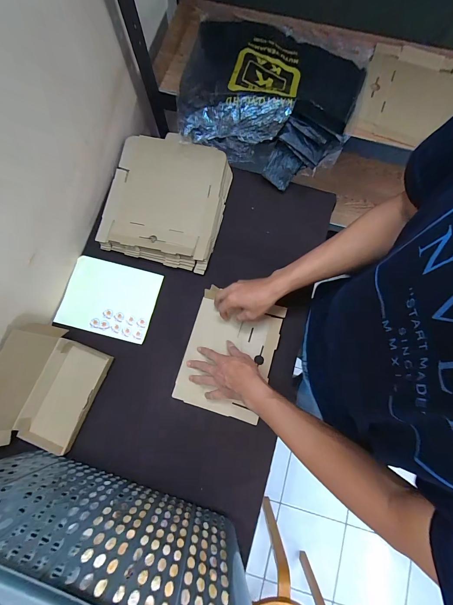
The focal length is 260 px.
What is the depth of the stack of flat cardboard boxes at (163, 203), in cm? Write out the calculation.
Edge pixels: (177, 134), (141, 258)
Physical span ≈ 30.8 cm
Span in pixels = sqrt((177 - 141)^2 + (258 - 134)^2) = 129 px
Depth = focal length * physical span / span in pixels = 260 * 30.8 / 129 = 62.1 cm
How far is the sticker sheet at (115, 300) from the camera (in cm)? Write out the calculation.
Edge pixels: (66, 287), (154, 310)
Physical span ≈ 20.9 cm
Span in pixels = sqrt((154 - 66)^2 + (310 - 287)^2) = 91 px
Depth = focal length * physical span / span in pixels = 260 * 20.9 / 91 = 59.7 cm
